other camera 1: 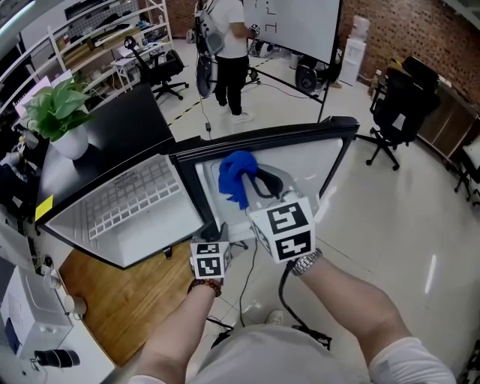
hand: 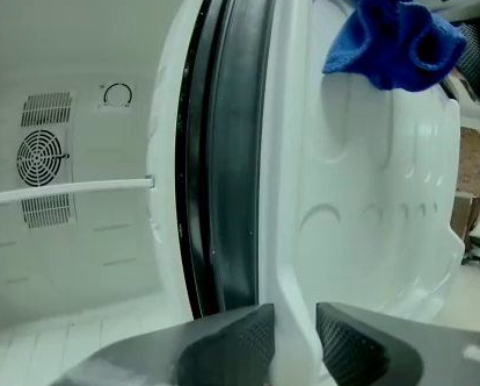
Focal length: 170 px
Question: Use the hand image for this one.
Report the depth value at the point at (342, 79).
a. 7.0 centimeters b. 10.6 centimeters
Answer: b

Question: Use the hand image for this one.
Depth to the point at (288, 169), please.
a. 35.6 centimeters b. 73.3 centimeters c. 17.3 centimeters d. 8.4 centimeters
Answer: d

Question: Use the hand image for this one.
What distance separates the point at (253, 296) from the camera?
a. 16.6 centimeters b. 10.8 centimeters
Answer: b

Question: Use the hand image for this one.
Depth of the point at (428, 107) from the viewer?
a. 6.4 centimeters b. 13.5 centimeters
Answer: b

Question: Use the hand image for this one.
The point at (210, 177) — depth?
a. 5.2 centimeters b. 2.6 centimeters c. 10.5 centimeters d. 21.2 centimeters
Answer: c

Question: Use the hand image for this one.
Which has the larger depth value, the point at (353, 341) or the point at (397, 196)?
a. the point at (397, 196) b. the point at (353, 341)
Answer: a

